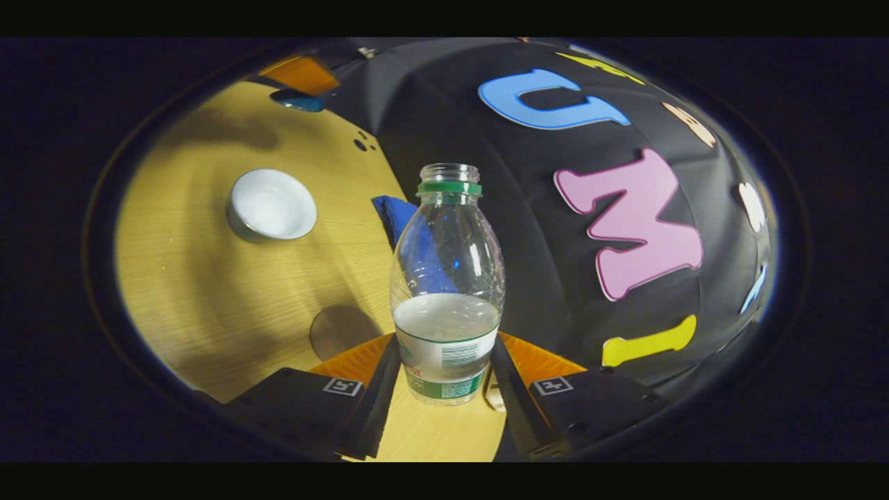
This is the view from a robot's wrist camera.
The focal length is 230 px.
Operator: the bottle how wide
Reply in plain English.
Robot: The bottle is approximately 0.057 metres in width.
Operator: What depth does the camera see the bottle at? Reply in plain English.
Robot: Measured from the camera, the bottle is 0.101 metres away.
